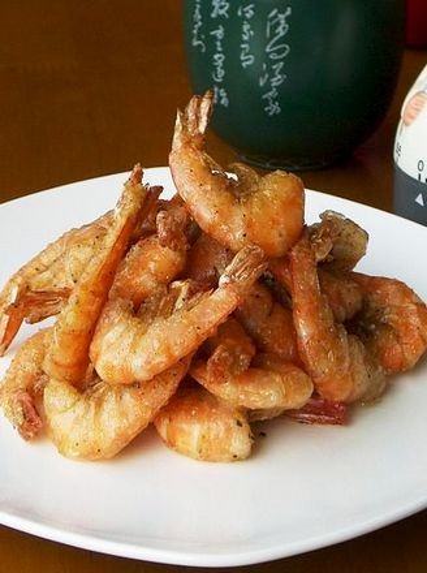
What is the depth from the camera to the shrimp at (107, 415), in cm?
49.0
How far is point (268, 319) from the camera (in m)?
0.507
